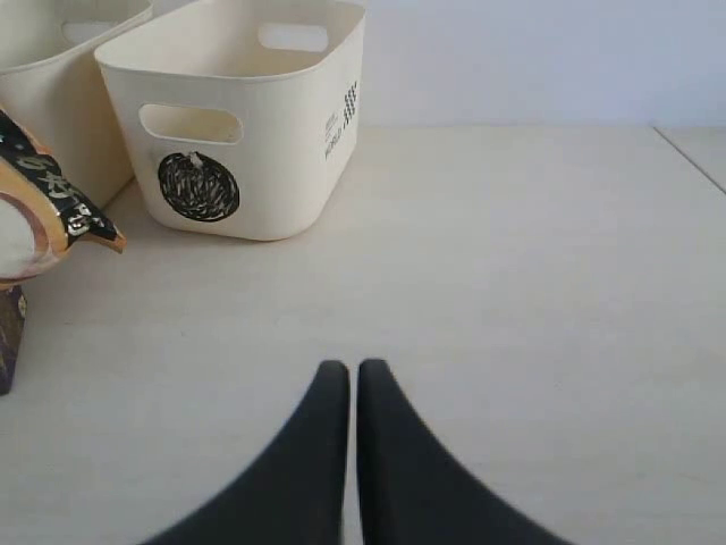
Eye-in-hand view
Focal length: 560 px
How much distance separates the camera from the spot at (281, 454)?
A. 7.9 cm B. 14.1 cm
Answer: A.
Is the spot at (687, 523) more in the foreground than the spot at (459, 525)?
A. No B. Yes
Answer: A.
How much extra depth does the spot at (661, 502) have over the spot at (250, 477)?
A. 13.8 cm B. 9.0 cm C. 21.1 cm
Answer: C.
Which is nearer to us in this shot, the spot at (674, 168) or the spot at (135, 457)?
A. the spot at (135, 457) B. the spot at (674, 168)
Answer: A.
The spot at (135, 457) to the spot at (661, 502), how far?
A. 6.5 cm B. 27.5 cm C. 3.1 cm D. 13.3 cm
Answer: B.
